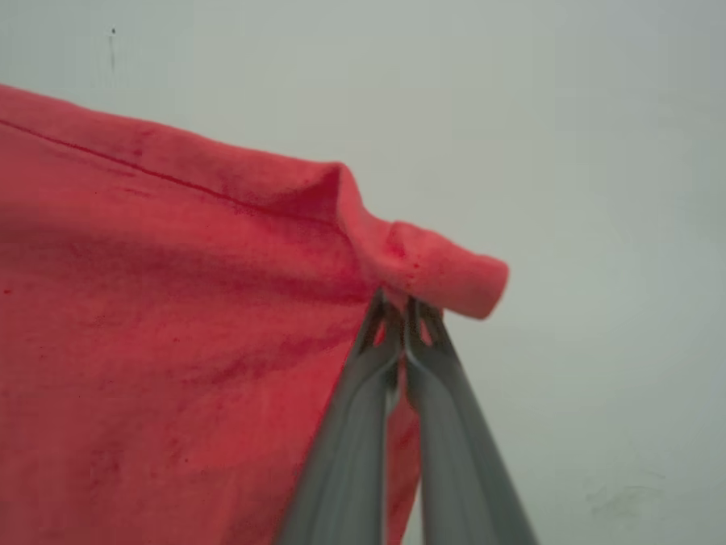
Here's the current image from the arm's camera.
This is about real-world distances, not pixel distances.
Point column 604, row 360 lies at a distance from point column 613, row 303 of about 7 cm.
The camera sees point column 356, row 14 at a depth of 44 cm.
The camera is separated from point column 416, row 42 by 44 cm.
